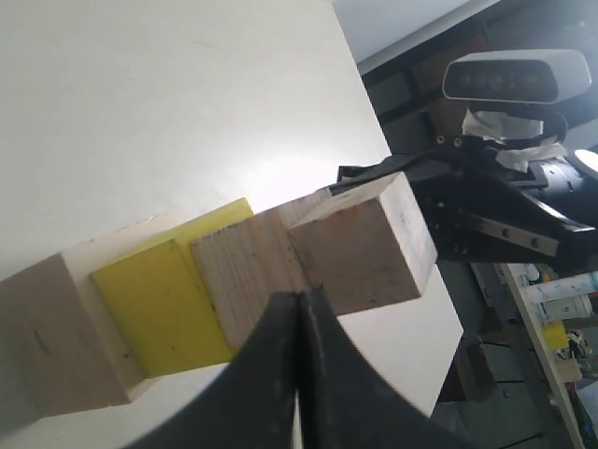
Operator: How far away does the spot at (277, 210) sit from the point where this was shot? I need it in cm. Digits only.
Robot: 17.9
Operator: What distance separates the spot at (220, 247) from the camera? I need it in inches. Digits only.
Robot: 7.5
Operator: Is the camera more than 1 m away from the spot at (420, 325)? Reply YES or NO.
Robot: NO
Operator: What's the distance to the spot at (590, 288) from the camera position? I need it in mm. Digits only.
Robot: 1572
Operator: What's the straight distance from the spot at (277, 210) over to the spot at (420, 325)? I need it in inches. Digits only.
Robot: 25.4
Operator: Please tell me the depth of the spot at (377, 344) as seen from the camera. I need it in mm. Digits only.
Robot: 612
